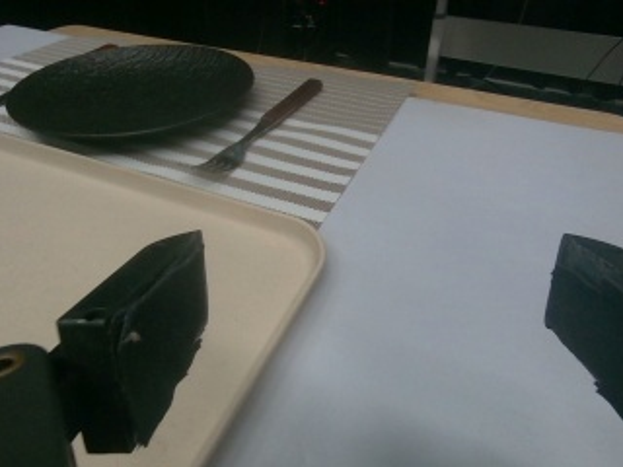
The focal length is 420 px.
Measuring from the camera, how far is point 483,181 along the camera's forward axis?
12.05 inches

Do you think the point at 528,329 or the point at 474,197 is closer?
the point at 528,329

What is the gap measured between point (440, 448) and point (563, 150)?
282 millimetres

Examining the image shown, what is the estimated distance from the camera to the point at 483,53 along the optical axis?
5.049ft

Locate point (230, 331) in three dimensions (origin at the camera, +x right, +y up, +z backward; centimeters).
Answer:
(-3.9, -4.8, -20.9)

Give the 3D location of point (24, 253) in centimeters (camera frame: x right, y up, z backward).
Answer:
(-16.6, -1.2, -25.3)

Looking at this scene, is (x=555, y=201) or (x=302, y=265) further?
(x=555, y=201)

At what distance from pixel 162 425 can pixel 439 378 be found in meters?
0.12

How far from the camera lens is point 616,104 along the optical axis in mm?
1764

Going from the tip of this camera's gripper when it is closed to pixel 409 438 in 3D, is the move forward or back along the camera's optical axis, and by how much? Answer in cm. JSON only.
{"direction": "forward", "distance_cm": 5.5}

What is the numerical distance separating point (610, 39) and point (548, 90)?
564 mm

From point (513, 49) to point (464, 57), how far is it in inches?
6.91

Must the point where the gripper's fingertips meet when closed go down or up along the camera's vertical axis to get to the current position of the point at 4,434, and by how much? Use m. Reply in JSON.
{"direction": "down", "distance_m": 0.016}

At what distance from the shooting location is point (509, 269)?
0.24 metres

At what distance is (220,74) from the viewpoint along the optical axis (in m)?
0.43

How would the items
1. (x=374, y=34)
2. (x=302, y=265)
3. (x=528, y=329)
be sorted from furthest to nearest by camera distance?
(x=374, y=34), (x=302, y=265), (x=528, y=329)

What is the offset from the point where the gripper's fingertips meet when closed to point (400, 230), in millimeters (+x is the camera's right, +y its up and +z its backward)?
(41, 8, -155)

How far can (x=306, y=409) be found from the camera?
0.18 meters

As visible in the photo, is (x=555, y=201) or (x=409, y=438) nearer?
(x=409, y=438)

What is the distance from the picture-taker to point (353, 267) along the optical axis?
9.55 inches

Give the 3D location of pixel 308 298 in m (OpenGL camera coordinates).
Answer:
(-0.001, -0.035, -0.227)

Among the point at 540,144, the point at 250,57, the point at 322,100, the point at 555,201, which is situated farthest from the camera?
the point at 250,57

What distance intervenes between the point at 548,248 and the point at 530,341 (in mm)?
77

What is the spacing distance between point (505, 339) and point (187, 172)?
24.1 cm

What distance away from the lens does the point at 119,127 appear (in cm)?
34.8

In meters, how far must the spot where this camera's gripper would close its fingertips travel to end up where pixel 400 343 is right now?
0.11

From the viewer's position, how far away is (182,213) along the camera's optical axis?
0.914 ft
